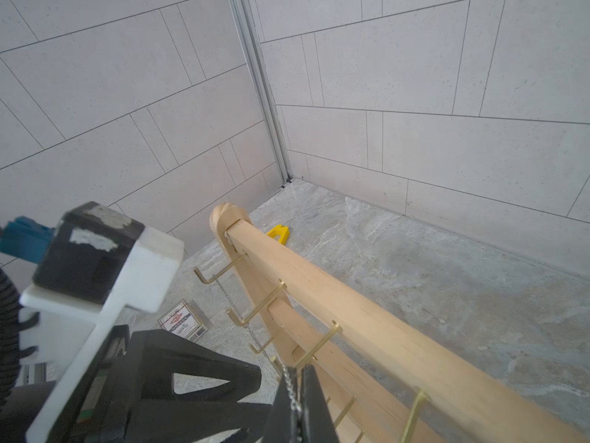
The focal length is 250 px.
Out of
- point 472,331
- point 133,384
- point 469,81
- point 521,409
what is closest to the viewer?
point 521,409

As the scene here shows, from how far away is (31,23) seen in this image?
42.9 cm

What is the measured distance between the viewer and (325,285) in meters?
0.120

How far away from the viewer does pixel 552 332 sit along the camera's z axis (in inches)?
12.50

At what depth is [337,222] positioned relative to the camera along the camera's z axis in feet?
1.911

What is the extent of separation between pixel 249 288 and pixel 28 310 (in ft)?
0.415

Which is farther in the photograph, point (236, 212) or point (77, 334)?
point (236, 212)

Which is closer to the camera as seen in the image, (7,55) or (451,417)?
(451,417)

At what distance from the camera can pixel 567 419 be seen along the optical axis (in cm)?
25.5

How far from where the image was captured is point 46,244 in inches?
3.99

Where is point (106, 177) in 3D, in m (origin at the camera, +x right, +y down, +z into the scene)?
(-0.408, -0.088, 0.545)

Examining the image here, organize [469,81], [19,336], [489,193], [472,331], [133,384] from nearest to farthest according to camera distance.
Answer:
[19,336] < [133,384] < [472,331] < [469,81] < [489,193]

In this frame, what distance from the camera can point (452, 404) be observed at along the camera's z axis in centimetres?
7.7

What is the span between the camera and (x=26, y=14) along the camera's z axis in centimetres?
42.4

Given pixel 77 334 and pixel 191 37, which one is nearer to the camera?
pixel 77 334

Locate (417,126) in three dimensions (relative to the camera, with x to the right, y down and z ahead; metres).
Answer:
(0.220, -0.156, 0.450)

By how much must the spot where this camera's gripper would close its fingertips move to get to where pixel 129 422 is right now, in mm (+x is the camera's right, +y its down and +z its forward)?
(-75, 28, 14)

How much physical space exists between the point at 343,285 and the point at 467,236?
48.0 centimetres

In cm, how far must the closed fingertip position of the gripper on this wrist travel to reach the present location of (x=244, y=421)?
7.2

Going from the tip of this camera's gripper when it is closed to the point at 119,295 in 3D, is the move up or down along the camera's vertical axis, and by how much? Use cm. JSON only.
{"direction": "up", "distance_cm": 2.6}

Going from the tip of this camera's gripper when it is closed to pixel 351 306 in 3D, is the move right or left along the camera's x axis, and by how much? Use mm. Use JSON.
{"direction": "right", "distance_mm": 24}

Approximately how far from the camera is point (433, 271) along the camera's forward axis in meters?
0.426

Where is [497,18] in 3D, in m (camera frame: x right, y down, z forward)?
(0.247, -0.230, 0.314)

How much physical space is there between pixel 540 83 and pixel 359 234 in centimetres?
33.4

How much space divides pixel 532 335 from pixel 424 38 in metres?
0.416

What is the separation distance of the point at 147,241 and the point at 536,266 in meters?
0.527

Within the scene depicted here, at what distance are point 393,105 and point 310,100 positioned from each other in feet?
0.711
